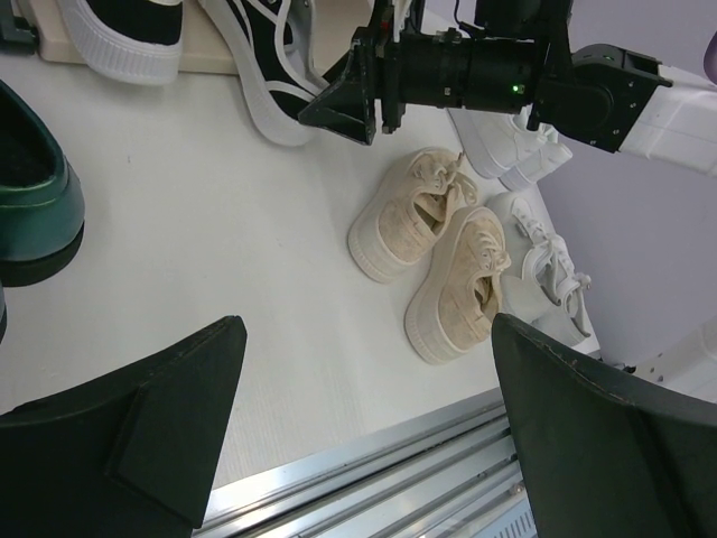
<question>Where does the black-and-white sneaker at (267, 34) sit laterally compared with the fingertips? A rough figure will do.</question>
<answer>Left: 9 cm</answer>
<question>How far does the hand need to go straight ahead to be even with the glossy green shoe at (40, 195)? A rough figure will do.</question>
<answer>9 cm</answer>
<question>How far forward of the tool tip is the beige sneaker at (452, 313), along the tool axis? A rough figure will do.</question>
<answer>18 cm</answer>
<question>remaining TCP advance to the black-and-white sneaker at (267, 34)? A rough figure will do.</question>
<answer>34 cm</answer>
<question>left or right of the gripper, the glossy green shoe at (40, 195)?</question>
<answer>Left</answer>
